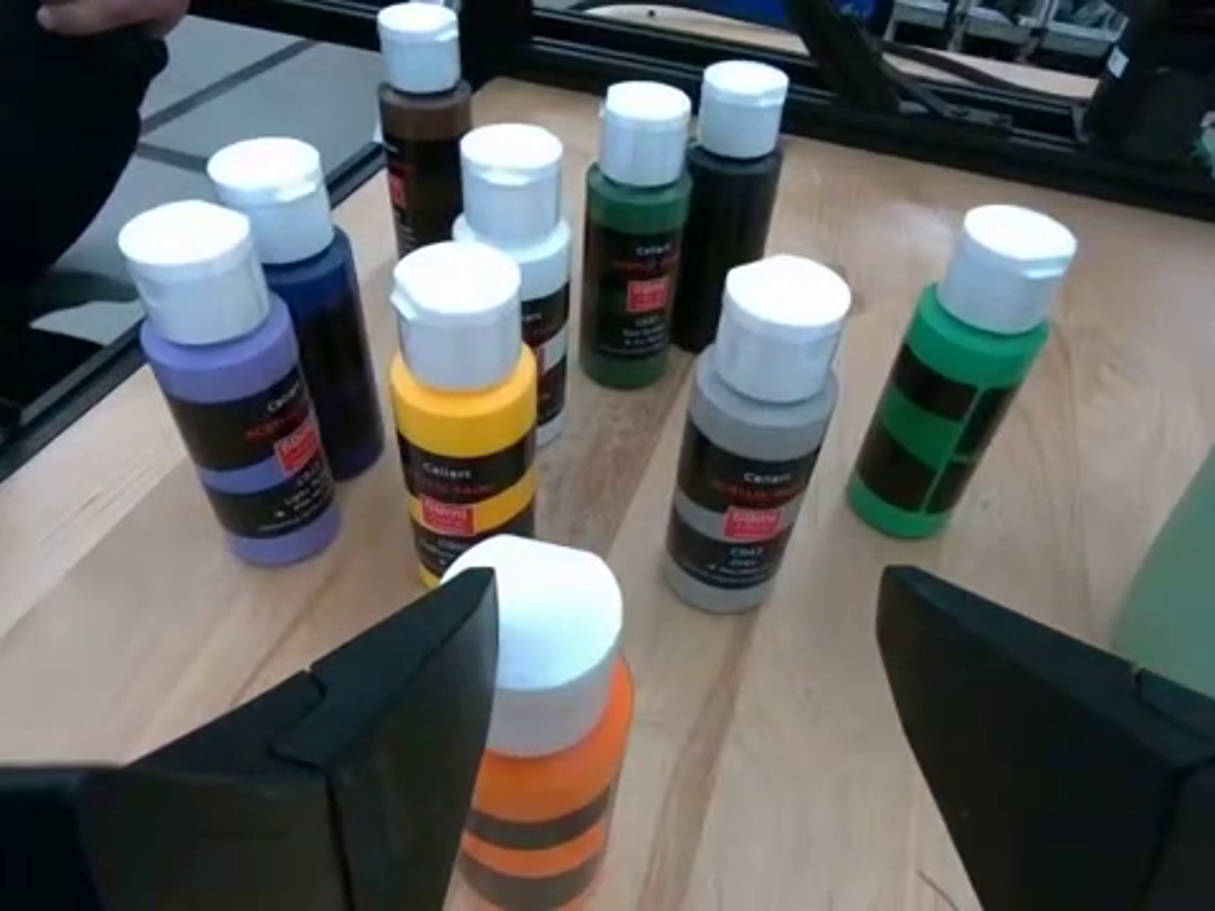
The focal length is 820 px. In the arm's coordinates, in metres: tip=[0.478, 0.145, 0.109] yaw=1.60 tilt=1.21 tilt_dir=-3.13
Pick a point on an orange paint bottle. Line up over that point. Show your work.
Orange paint bottle: at (540, 722)
Going straight down, the gripper lands at: (635, 906)
Offset right in the image ≈ -0.019 m
Offset up in the image ≈ -0.006 m, after correcting for the viewing angle (in raw pixels, the point is above the landing spot)
Image right, in the arm's axes = (cos(yaw), sin(yaw)) = (cos(1.60), sin(1.60)) = (-0.029, 1.000)
Image up, in the arm's axes = (-sin(yaw), cos(yaw)) = (-1.000, -0.029)
Move = offset right · image right + offset up · image up = -0.019 · (-0.029, 1.000) + (-0.006) · (-1.000, -0.029) = (0.007, -0.019) m
Target = tip + move = (0.478, 0.145) + (0.007, -0.019) = (0.485, 0.126) m
Distance to move = √(0.007² + (-0.019)²) = 0.02025 m
Lined up already (within 0.02 m)? 0.02025 ≥ 0.02, so no
